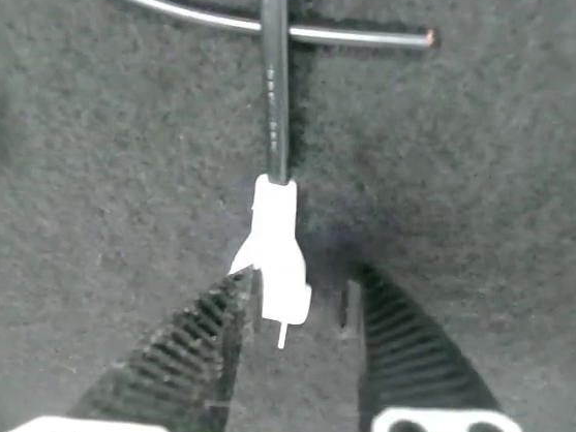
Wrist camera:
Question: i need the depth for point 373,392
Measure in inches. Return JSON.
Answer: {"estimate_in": 3.3}

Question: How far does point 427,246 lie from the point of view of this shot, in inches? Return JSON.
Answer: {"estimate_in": 4.5}

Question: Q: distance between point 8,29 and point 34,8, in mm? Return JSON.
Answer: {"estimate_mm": 8}

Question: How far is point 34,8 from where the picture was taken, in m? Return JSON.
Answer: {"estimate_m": 0.092}

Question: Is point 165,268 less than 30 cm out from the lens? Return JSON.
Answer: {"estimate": true}

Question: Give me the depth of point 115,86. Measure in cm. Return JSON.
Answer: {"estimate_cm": 10.0}

